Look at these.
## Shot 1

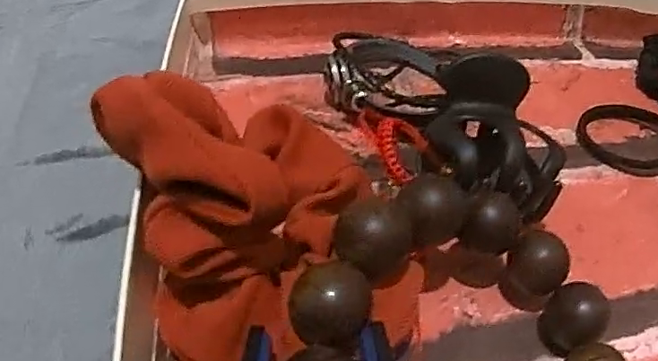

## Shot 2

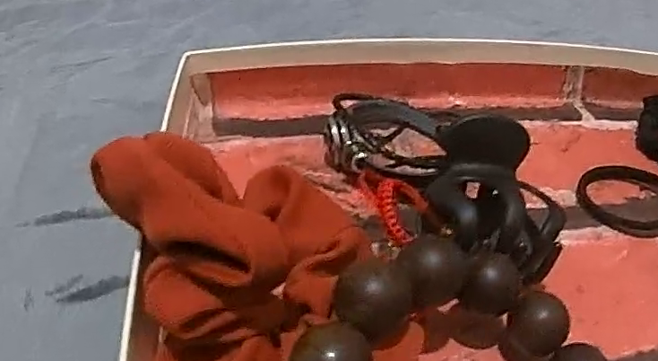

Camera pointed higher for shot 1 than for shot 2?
no
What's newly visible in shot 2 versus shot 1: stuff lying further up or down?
up
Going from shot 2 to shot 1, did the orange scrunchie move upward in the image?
yes
